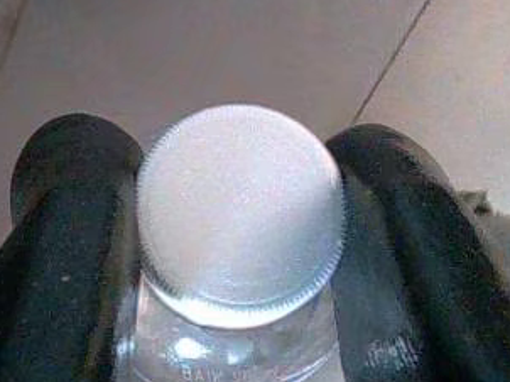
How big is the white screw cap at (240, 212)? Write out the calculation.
Actual span ~ 2.9 cm
Edge pixels: (240, 105), (240, 328)
Apparent span = 328 - 105 = 223 px
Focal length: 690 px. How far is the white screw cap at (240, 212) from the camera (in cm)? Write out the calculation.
Distance = focal length * actual span / apparent span = 690 * 2.9 / 223 = 9.0 cm
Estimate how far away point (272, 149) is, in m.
0.090
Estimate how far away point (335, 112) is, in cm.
67.2
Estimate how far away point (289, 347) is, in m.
0.105
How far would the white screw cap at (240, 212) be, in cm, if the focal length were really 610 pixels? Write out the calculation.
Distance = focal length * actual span / apparent span = 610 * 2.9 / 223 = 7.9 cm
